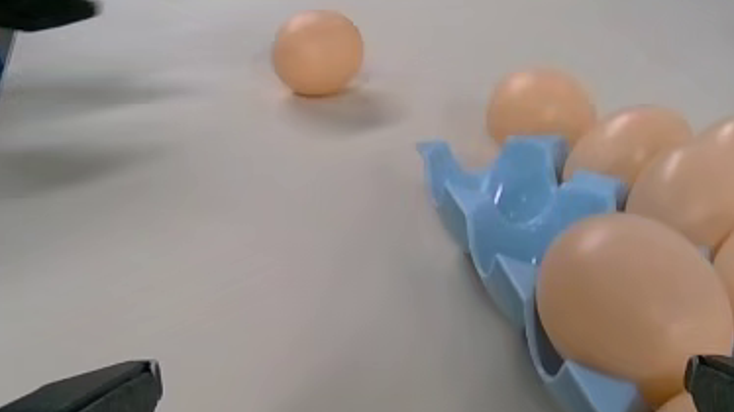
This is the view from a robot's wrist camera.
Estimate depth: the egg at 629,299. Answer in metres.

about 0.183 metres

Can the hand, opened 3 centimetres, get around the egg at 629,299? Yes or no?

no

